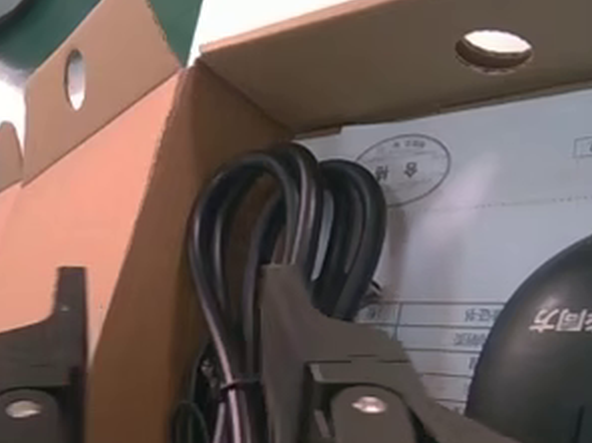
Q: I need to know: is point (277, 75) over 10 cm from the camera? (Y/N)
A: Y.
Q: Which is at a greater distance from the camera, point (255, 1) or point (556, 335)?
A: Point (255, 1).
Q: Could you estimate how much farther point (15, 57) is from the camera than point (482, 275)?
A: 190.7 cm.
